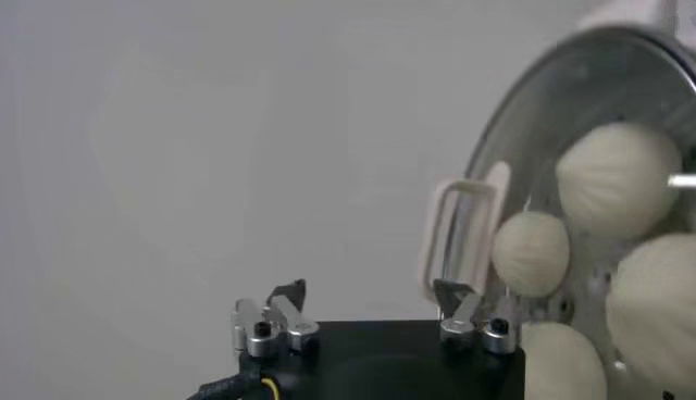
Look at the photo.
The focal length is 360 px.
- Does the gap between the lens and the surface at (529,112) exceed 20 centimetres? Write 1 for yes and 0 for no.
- 1
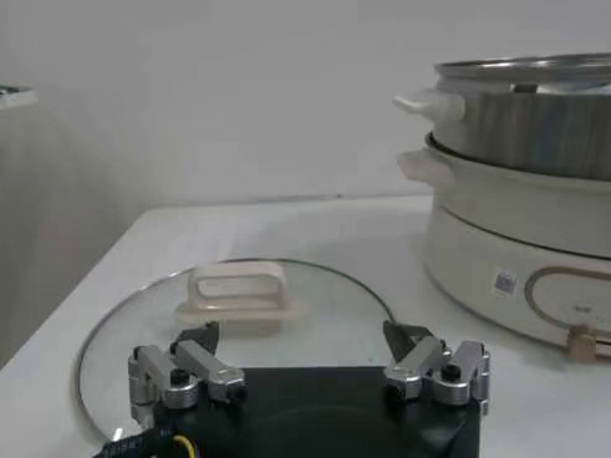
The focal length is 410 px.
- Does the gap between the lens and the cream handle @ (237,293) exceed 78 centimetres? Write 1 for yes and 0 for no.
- 0
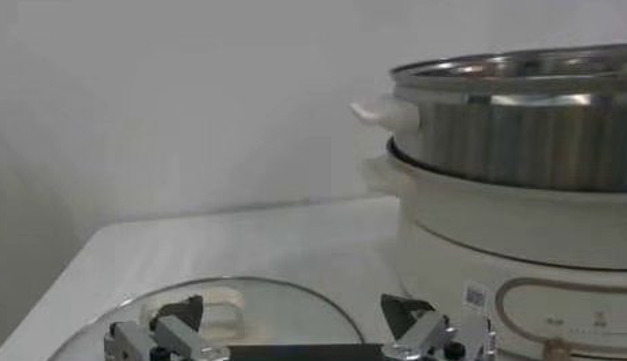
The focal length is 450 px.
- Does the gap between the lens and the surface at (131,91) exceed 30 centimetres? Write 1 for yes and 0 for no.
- 1
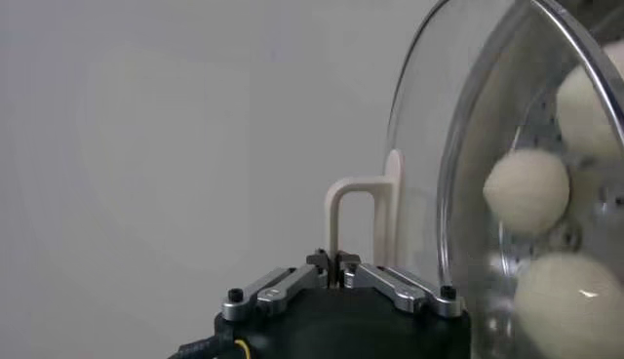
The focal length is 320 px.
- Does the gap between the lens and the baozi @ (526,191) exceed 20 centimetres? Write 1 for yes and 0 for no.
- 1
